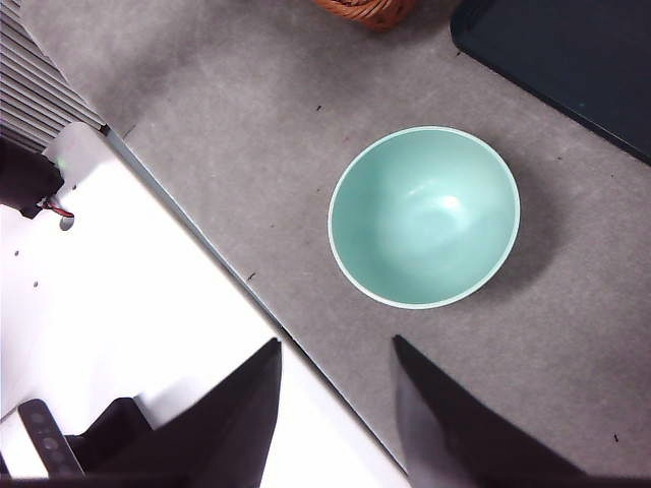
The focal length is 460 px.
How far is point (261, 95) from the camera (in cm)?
42.9
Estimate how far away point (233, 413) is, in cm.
8.3
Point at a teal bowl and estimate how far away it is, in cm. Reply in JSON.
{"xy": [423, 216], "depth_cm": 34.0}
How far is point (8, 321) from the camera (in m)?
0.461
